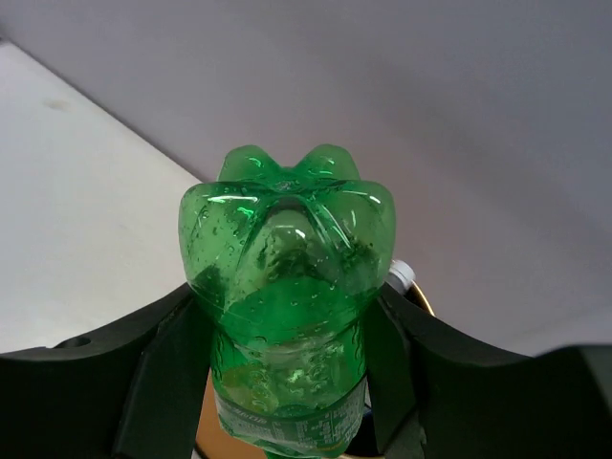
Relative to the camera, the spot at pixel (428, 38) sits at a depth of 41.7 centimetres.
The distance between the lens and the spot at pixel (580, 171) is 44.4 centimetres.
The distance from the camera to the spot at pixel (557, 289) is 56.1 centimetres.
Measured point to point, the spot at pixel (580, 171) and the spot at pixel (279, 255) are 48.9 centimetres apart.
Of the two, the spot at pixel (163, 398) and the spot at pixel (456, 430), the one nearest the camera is the spot at pixel (456, 430).
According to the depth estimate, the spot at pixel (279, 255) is 9.7 centimetres from the camera.
